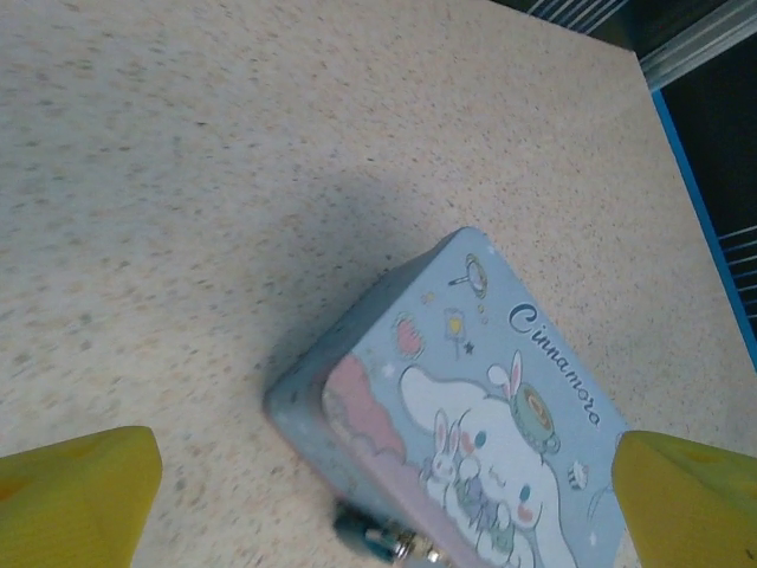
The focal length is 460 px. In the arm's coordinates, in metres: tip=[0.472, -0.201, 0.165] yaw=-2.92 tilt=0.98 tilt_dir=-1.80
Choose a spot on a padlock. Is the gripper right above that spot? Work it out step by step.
Padlock: at (373, 536)
Where the gripper would land: (206, 456)
Offset right in the image ≈ 0.072 m
Offset up in the image ≈ -0.034 m
Image right, in the arm's axes = (cos(yaw), sin(yaw)) = (cos(-2.92), sin(-2.92)) = (-0.976, -0.220)
Image up, in the arm's axes = (-sin(yaw), cos(yaw)) = (0.220, -0.976)
Move = offset right × image right + offset up × image up = 0.072 × (-0.976, -0.220) + (-0.034) × (0.220, -0.976) = (-0.078, 0.017) m
Target = tip + move = (0.472, -0.201) + (-0.078, 0.017) = (0.394, -0.184) m
Distance to move = √((-0.078)² + 0.017²) = 0.080 m
Lined up (within 0.02 m)? 0.080 ≥ 0.02, so no
